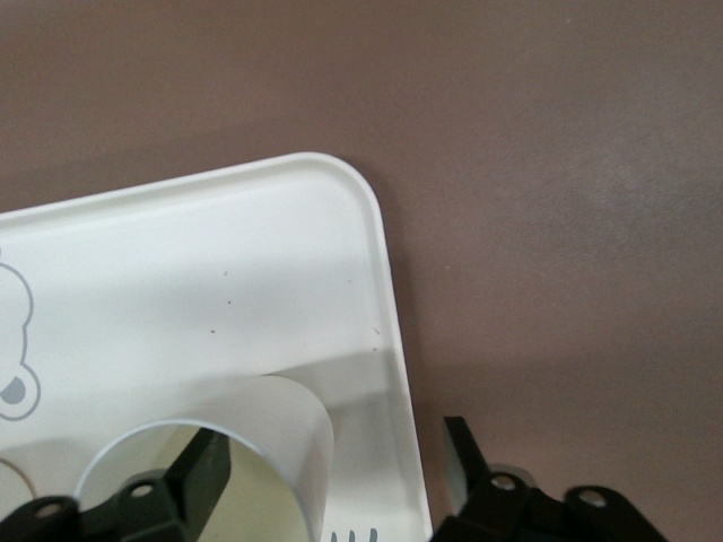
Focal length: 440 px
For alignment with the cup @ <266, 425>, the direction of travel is left.
